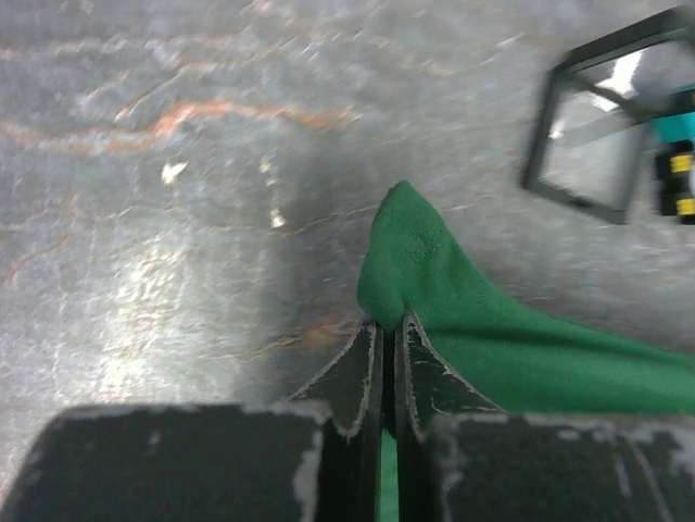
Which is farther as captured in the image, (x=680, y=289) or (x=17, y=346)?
(x=680, y=289)

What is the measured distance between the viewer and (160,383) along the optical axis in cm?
21.1

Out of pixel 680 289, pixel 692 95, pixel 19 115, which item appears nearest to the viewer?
pixel 19 115

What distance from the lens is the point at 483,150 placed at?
0.24 metres

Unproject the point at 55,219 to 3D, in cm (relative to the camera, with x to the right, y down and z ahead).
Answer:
(-11.5, -1.7, 19.9)

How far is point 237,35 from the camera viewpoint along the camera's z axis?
0.21 metres

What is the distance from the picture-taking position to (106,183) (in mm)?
202

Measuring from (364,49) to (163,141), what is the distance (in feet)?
0.33

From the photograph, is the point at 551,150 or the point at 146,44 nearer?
the point at 146,44

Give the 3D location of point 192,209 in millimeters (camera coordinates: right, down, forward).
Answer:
(-66, -22, 210)

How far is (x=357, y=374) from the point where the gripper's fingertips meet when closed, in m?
0.06

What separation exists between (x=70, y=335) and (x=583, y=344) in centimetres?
22.9

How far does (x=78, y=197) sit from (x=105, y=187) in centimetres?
1.1

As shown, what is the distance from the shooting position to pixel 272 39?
21.3 centimetres

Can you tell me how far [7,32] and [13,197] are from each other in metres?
0.06

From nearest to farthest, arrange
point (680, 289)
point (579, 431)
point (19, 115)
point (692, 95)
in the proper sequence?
point (579, 431) → point (19, 115) → point (692, 95) → point (680, 289)

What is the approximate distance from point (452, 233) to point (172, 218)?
13.0cm

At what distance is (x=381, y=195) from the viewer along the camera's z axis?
0.746 ft

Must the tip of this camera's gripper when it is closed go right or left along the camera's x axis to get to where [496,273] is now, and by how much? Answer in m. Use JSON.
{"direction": "right", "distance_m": 0.065}

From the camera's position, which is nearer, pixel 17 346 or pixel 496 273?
pixel 17 346

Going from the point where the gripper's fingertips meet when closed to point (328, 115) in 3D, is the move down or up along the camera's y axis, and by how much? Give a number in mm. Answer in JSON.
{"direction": "up", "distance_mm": 86}

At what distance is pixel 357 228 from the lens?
226 mm

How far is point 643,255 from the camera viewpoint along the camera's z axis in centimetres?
26.4

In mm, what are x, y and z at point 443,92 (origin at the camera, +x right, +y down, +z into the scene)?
(49, -84, 231)

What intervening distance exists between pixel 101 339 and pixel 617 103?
0.28 meters

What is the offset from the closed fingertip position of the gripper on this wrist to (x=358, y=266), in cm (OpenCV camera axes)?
(-0.8, -1.6, 7.8)

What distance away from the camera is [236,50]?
21.0 cm
